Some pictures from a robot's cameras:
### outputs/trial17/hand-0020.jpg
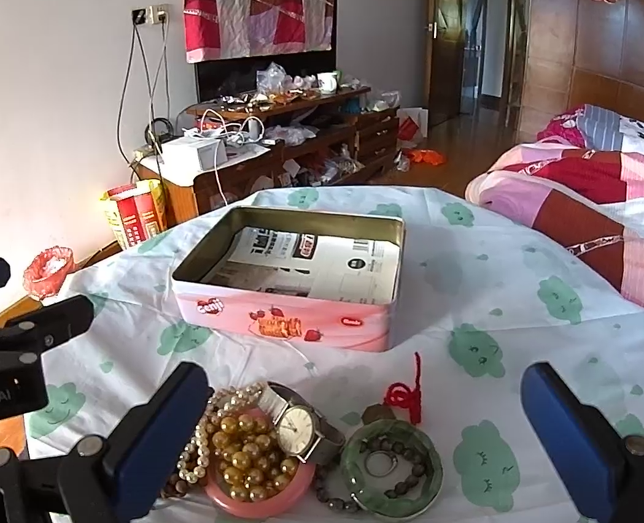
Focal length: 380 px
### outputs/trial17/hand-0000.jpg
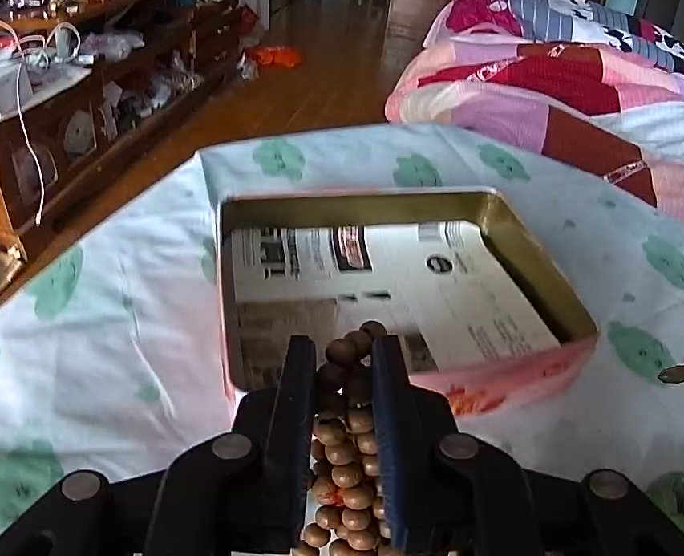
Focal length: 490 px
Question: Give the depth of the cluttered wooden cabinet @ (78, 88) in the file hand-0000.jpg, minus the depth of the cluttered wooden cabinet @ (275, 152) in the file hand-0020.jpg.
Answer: -0.42 metres

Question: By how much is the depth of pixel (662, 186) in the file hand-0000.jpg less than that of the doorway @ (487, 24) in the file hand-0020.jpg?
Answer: 2.89 metres

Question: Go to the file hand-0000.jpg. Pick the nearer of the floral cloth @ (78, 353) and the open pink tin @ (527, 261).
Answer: The floral cloth

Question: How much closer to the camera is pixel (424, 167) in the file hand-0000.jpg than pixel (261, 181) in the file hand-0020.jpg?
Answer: 1.06 metres

